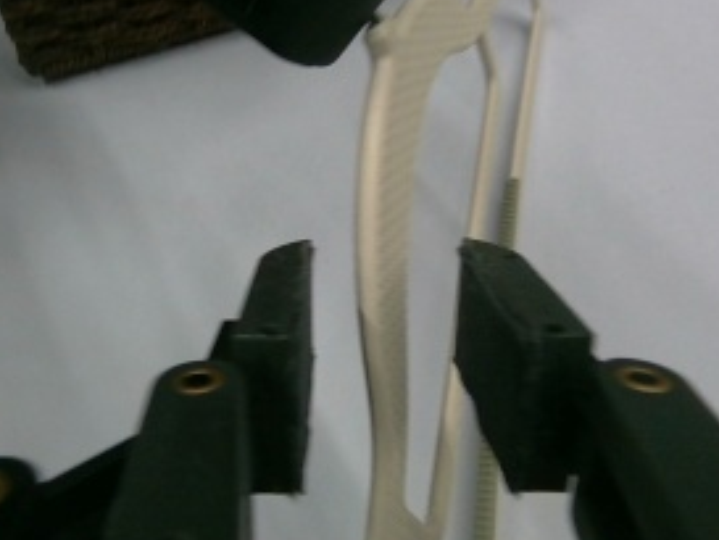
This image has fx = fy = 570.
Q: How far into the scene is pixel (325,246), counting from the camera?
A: ~22.5 cm.
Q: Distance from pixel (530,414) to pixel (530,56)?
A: ~25.6 cm.
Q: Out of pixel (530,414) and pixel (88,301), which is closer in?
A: Pixel (530,414).
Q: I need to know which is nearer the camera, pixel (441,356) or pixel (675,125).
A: Pixel (441,356).
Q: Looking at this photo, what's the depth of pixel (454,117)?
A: ~26.7 cm.
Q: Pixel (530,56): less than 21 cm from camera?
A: No.
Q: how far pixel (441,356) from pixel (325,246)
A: ~6.2 cm.
